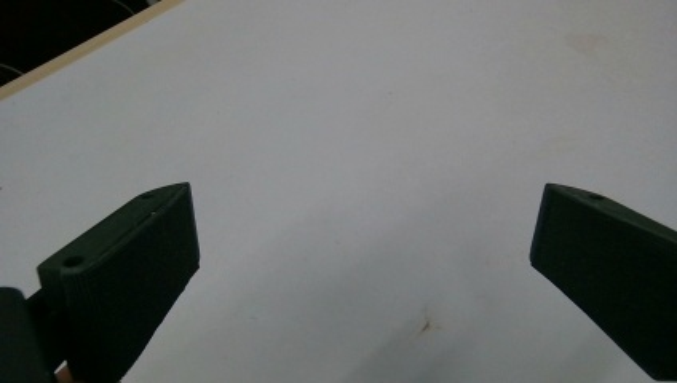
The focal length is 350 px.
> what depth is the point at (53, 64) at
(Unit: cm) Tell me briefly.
About 34.6 centimeters from the camera.
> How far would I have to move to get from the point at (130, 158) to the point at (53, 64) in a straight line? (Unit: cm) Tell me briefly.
Approximately 20.8 centimeters.
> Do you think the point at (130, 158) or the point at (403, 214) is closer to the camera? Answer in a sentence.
The point at (403, 214) is nearer the lens.
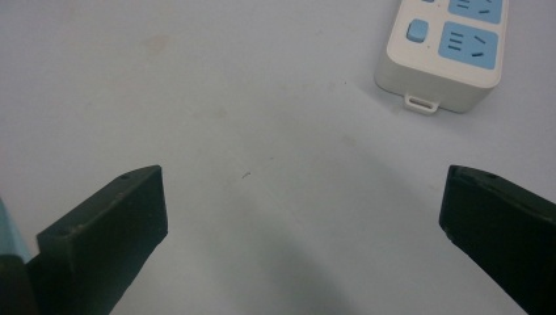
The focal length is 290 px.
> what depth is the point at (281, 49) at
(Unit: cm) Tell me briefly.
About 22.2 centimeters from the camera.
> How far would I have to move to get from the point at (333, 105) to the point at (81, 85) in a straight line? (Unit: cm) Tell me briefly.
Approximately 18.4 centimeters.
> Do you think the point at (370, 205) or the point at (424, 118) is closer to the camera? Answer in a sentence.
The point at (370, 205) is nearer the lens.
